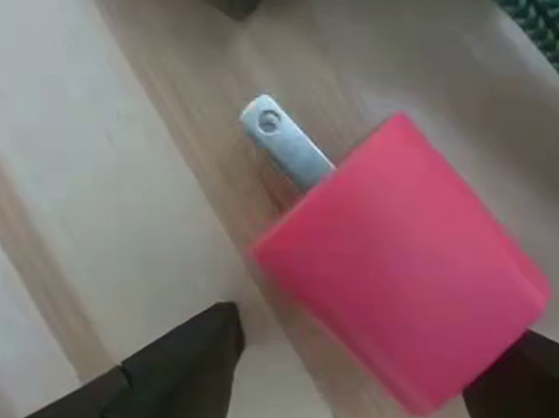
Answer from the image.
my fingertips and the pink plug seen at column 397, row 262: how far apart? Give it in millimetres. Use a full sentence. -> The straight-line distance between the gripper tips and the pink plug seen at column 397, row 262 is 38 mm.
